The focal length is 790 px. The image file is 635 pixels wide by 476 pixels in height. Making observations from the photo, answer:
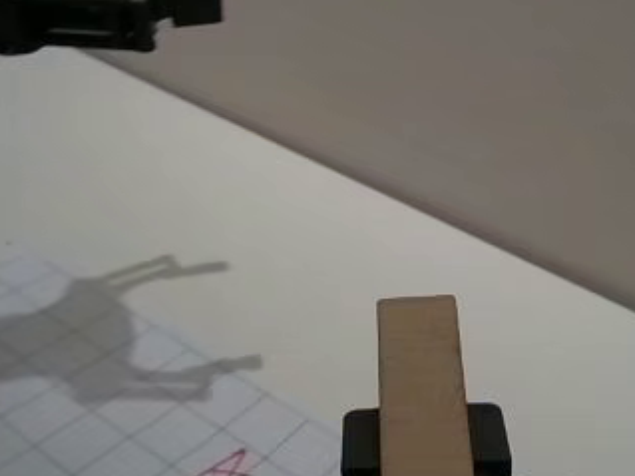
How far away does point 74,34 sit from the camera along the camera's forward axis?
260 mm

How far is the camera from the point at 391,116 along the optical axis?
516 mm

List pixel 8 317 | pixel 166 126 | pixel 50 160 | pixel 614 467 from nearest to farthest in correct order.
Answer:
pixel 614 467
pixel 8 317
pixel 50 160
pixel 166 126

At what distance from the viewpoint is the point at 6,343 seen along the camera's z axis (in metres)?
0.404

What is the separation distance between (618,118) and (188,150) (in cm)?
30.3

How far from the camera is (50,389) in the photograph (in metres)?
0.379

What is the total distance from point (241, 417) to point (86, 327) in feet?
0.335

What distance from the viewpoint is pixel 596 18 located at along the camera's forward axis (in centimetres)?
39.3

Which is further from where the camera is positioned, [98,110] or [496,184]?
[98,110]

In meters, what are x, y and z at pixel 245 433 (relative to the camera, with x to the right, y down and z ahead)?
(-0.031, 0.088, 0.358)

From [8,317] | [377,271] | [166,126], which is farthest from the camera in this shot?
[166,126]

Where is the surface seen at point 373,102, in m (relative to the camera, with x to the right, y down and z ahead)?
(0.038, -0.091, 0.522)

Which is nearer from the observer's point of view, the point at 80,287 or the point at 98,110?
the point at 80,287

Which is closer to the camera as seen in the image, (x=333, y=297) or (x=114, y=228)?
(x=333, y=297)

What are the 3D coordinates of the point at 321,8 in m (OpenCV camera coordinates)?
(0.003, -0.153, 0.523)

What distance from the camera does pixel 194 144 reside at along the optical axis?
579 millimetres

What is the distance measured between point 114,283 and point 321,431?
0.154 metres

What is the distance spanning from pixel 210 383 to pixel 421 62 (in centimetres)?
23.5

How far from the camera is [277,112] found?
1.938ft

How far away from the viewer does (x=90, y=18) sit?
0.840ft

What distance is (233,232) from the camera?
48.8 cm

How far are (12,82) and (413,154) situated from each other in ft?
1.108

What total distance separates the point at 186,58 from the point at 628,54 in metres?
0.366
